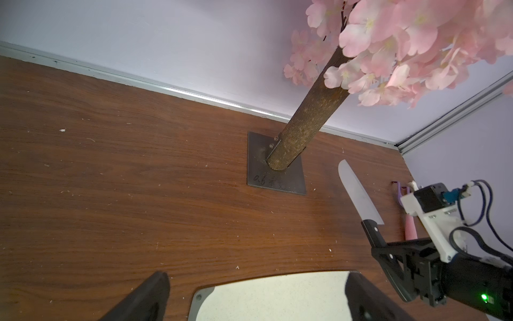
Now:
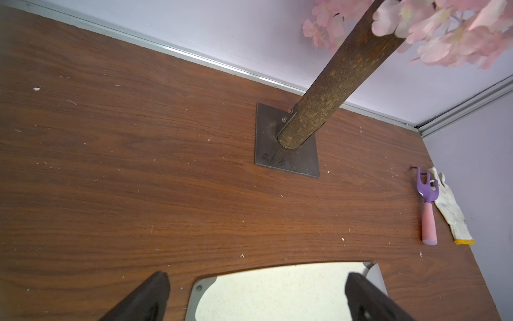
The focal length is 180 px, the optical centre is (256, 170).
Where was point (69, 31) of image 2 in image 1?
[90, 81]
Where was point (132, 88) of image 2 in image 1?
[141, 125]
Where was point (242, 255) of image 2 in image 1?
[237, 267]
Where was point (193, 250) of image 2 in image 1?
[193, 264]
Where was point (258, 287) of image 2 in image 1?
[252, 296]
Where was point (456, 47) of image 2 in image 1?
[383, 96]
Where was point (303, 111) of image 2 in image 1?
[286, 139]
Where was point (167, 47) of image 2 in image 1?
[171, 89]
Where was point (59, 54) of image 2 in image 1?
[81, 100]
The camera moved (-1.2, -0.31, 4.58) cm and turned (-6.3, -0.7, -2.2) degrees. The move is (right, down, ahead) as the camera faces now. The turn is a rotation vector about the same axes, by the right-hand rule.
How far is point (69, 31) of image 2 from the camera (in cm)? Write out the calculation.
Same point in image 1: (90, 81)
Lens distortion: small, but non-square pixels can throw off triangulation
Depth ≈ 30.8 cm
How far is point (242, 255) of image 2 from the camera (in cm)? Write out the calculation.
Same point in image 1: (237, 267)
Lens distortion: small, but non-square pixels can throw off triangulation
Depth ≈ 26.6 cm
